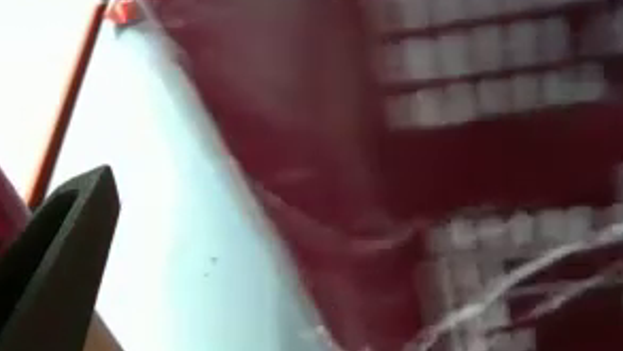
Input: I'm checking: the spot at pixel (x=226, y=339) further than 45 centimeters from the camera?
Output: no
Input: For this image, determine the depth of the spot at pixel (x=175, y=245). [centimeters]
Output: 27.5 centimeters
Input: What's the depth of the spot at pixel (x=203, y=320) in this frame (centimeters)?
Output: 24.5 centimeters
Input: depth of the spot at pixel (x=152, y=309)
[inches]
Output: 10.0 inches
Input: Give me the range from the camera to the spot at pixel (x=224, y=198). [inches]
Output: 11.3 inches
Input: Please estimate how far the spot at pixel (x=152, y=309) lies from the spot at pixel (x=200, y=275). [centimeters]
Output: 2.2 centimeters
